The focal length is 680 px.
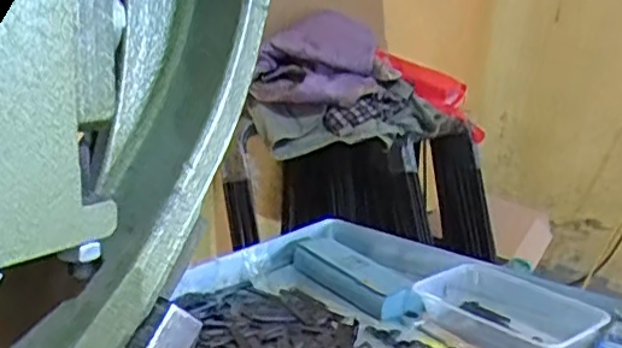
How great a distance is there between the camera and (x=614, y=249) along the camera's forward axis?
8.310 feet

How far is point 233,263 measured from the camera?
0.72 meters

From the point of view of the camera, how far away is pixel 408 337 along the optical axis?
642 millimetres

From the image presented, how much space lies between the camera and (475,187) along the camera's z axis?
1785 millimetres

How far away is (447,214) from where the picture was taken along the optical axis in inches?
78.27

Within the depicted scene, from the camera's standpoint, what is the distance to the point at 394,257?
32.49 inches

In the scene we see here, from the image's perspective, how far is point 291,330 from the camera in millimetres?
624

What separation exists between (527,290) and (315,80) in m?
0.94

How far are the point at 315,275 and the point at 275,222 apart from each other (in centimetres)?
115.6

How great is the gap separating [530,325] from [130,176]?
0.55 m

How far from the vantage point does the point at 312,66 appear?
156.2cm

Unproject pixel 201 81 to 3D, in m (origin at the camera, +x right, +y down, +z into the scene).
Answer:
(-0.040, -0.034, 0.252)

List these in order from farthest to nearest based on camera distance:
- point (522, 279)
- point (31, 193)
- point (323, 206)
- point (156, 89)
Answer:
point (323, 206), point (522, 279), point (156, 89), point (31, 193)

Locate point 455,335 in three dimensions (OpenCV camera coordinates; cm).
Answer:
(13.4, 15.0, 63.2)

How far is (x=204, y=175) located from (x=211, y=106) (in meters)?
0.03

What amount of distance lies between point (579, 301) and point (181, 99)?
0.53 meters

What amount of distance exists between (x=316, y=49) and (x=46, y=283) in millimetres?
1350

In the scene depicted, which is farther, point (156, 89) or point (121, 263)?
point (156, 89)

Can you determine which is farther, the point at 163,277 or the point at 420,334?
the point at 420,334

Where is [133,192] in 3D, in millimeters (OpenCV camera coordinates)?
(-64, 6, 244)

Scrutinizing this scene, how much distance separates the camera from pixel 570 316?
2.165 ft

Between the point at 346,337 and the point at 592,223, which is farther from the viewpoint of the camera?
the point at 592,223

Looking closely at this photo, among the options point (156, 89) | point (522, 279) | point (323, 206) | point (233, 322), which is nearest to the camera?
point (156, 89)
